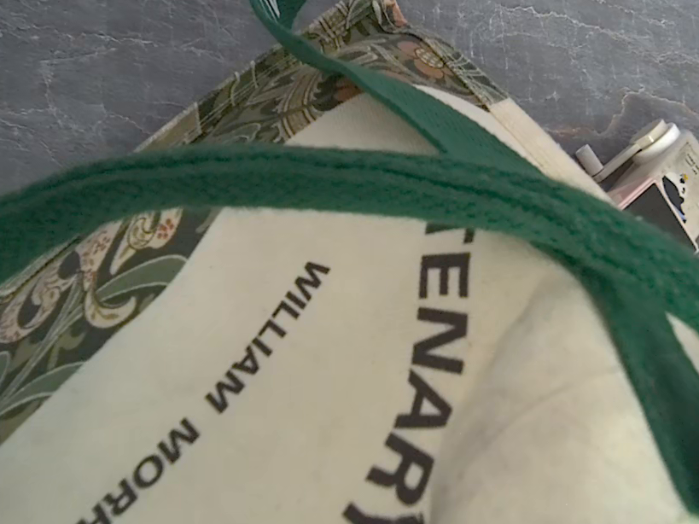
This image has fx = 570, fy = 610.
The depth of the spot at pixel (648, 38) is 419 millimetres.
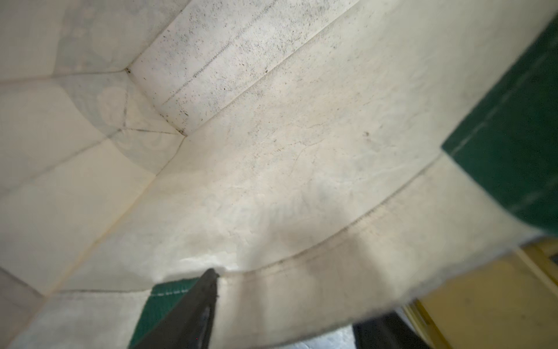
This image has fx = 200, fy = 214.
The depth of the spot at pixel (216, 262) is 87 millimetres.
